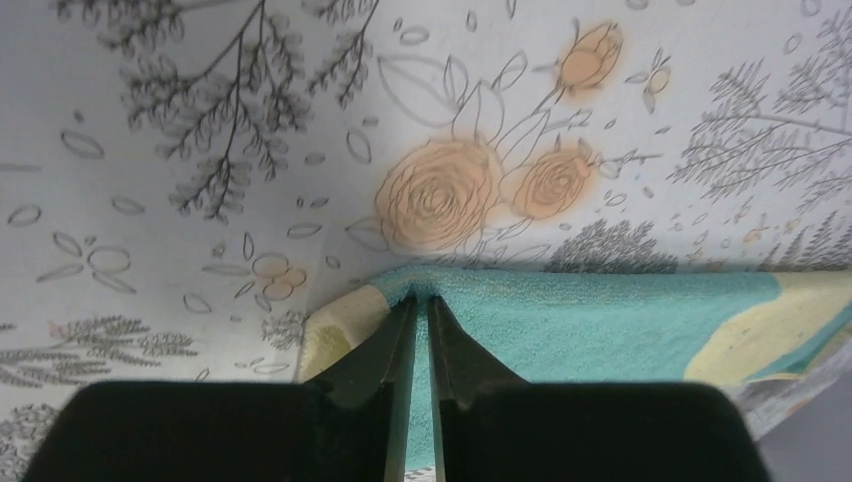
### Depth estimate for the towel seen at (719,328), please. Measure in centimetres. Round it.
about 26 cm

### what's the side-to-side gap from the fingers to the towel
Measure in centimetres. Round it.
right by 18 cm

